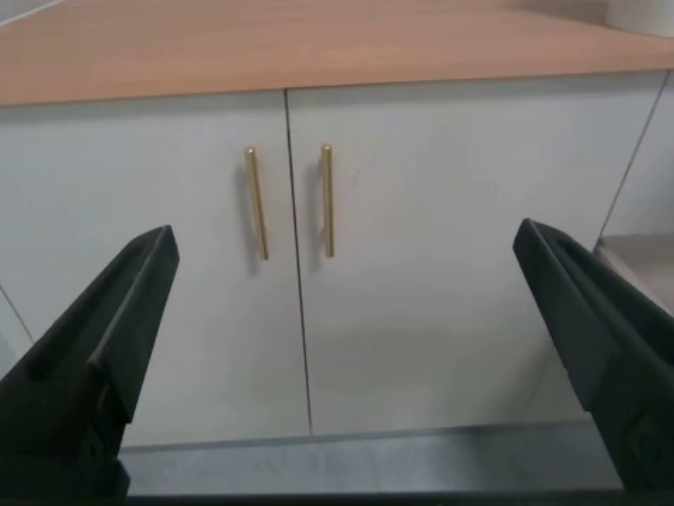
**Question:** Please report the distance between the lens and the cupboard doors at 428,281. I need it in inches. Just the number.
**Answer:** 25.0

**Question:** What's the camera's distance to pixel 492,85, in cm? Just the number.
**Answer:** 47.1

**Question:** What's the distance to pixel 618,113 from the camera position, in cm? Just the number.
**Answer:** 51.3

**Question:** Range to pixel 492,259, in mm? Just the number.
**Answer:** 626

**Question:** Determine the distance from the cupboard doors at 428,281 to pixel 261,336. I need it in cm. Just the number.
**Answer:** 25.1

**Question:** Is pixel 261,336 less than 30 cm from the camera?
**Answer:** no

